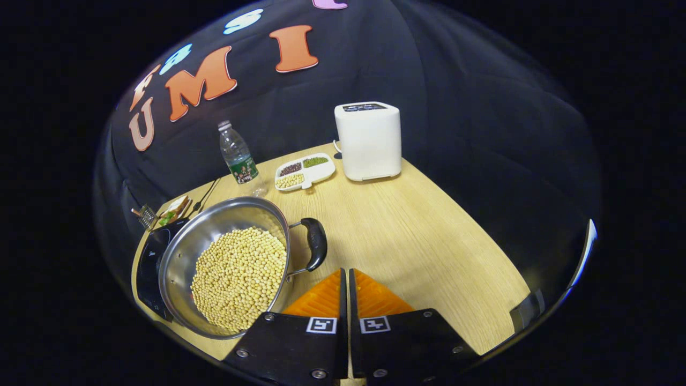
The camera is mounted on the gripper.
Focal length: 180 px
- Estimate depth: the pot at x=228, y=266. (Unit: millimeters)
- Somewhere near 200 mm.
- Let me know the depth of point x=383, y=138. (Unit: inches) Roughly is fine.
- 11 in, roughly.
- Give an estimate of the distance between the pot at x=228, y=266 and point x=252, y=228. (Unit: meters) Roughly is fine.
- Roughly 0.09 m.
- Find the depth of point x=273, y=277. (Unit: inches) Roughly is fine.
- About 7 in.
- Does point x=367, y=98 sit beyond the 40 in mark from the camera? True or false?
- false
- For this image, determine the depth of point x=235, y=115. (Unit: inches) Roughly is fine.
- Estimated at 19 in.
